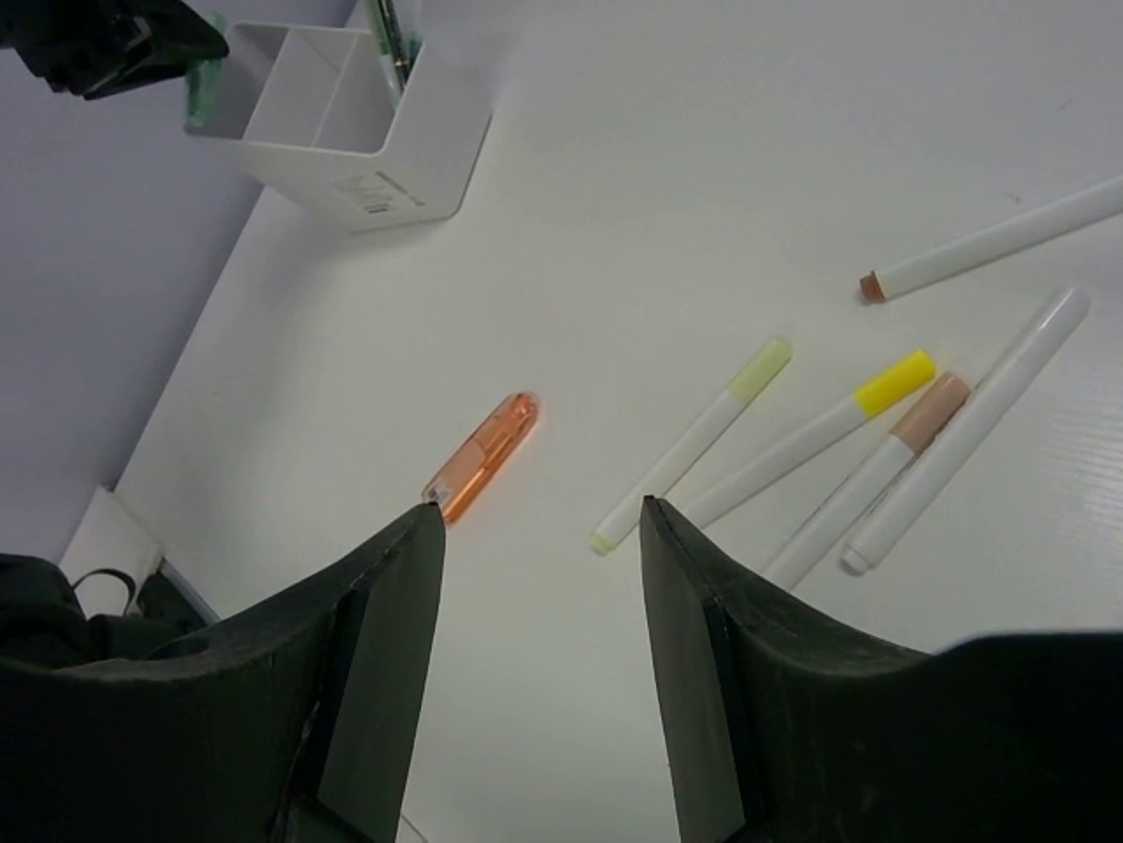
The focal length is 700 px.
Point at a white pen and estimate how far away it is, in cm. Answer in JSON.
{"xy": [1046, 332], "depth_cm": 23.7}
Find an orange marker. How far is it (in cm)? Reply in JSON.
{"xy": [462, 478], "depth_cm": 37.2}
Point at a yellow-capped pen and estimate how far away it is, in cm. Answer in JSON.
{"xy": [909, 373], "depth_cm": 25.9}
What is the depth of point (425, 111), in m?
0.448
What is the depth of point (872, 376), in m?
0.273
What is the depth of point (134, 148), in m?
0.627
